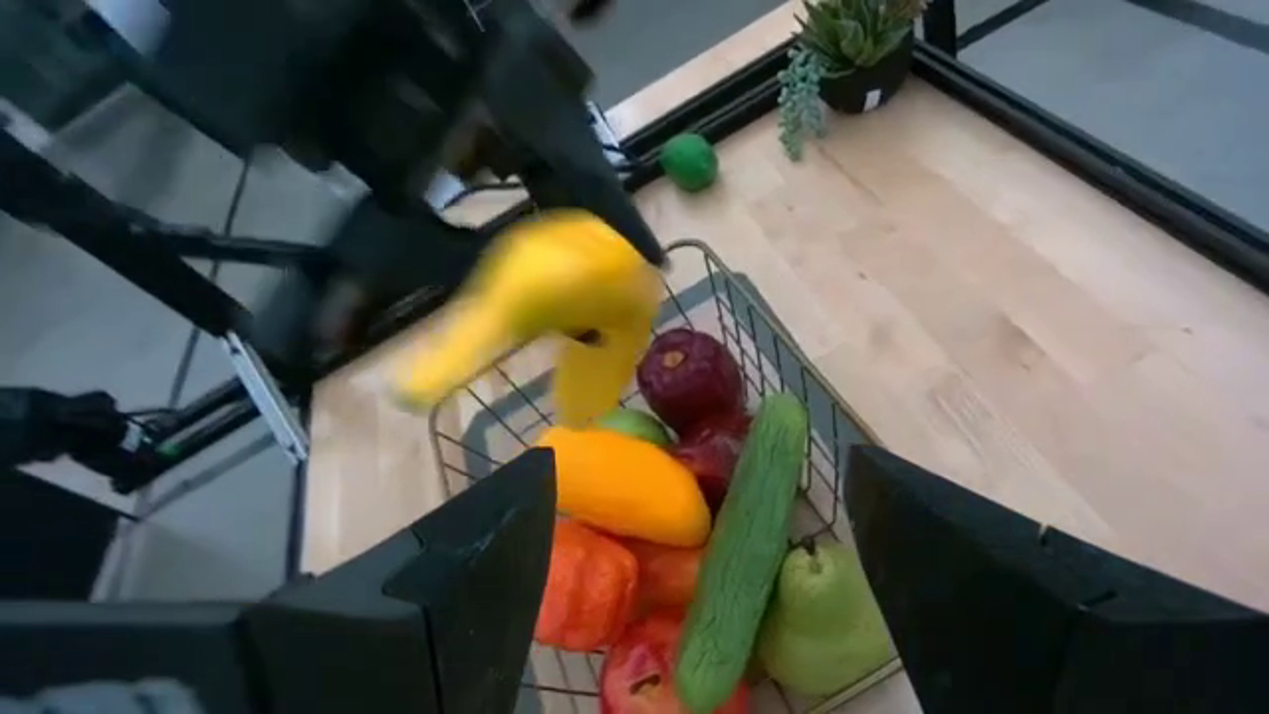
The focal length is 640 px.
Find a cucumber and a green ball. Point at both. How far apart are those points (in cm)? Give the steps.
Cucumber: pixel (746, 548), depth ~ 31.5 cm
Green ball: pixel (689, 159), depth ~ 62.3 cm
Offset in the image plane ~ 28.8 cm
Depth offset = 62.3 - 31.5 = 30.8 cm
Total distance = sqrt(offset in the image plane**2 + depth offset**2) = sqrt(28.8**2 + 30.8**2) = 42.2 cm
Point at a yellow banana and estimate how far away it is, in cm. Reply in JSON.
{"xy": [562, 280], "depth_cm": 18.2}
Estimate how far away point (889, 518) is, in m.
0.089
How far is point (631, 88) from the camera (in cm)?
248.1
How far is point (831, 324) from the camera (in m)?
0.489
